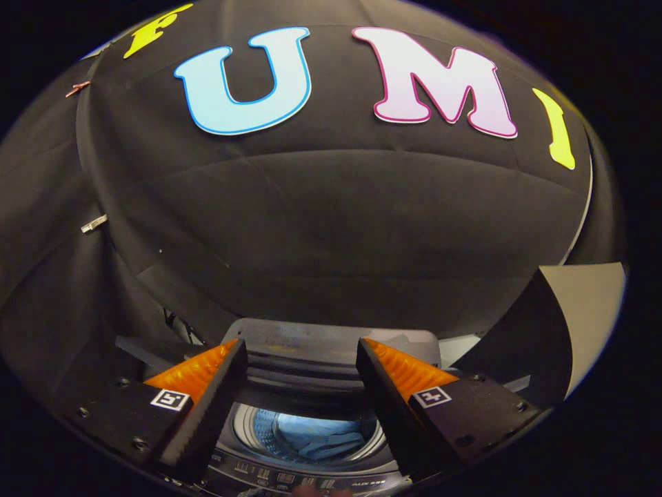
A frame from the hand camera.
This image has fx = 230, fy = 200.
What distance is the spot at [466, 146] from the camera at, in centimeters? About 37 cm
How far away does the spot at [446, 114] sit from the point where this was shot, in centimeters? About 33 cm
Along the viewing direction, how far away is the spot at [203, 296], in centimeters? About 75 cm
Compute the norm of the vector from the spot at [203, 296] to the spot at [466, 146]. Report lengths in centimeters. About 98 cm
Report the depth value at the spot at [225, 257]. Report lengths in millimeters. About 597 mm
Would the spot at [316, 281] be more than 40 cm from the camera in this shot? Yes
